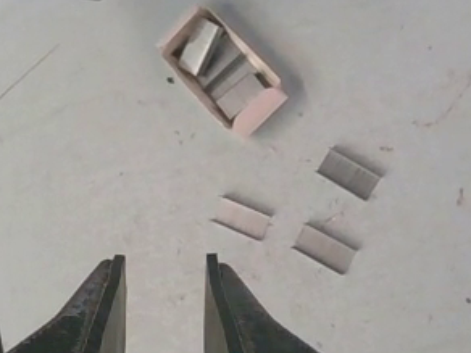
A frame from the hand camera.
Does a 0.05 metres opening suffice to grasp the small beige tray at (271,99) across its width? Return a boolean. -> True
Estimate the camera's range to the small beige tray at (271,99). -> Around 31.3 centimetres
